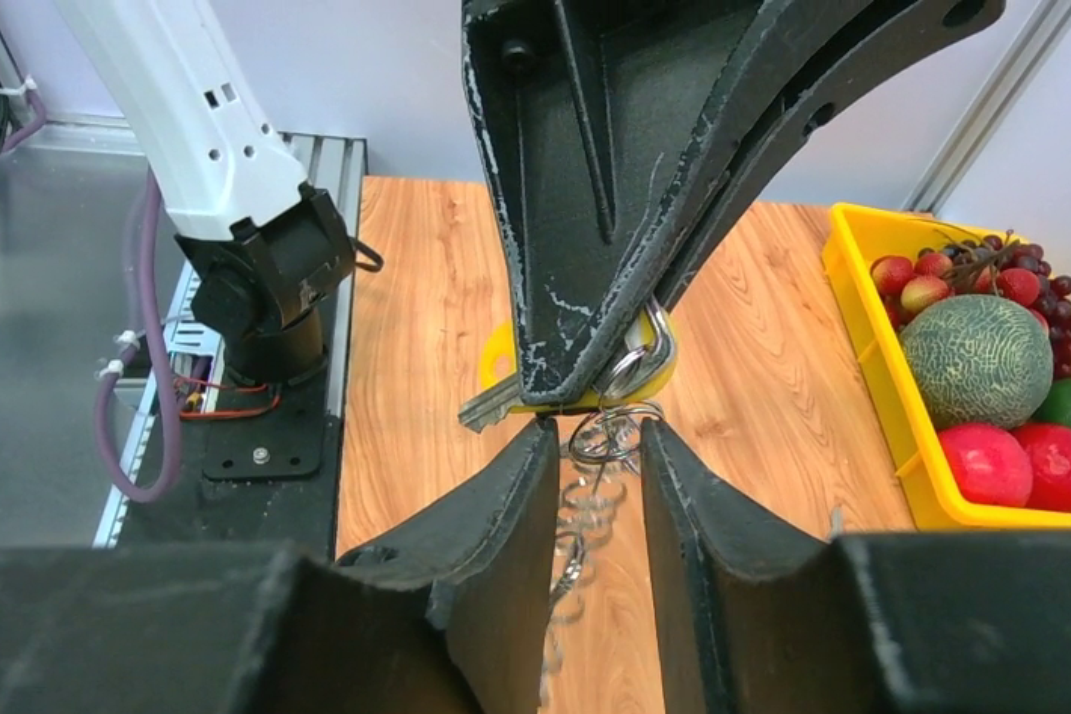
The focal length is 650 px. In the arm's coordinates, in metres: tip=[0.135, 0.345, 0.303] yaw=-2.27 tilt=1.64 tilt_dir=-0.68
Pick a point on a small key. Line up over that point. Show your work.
Small key: at (487, 408)
Going straight down, the gripper lands at: (581, 436)
Offset right in the picture: about -0.022 m
Offset up in the picture: about 0.000 m
Picture right, in the arm's axes = (cos(yaw), sin(yaw)) = (cos(-2.27), sin(-2.27)) = (-0.644, -0.765)
Picture up, in the arm's axes = (-sin(yaw), cos(yaw)) = (0.765, -0.644)
Move = offset right * picture right + offset up * picture up = -0.022 * (-0.644, -0.765) + 0.000 * (0.765, -0.644) = (0.014, 0.017) m
New position = tip + move = (0.135, 0.345) + (0.014, 0.017) = (0.149, 0.362) m
Length of the move = sqrt(0.014^2 + 0.017^2) = 0.022 m
Lined up before the move (within 0.02 m)? 0.022 >= 0.02, so no
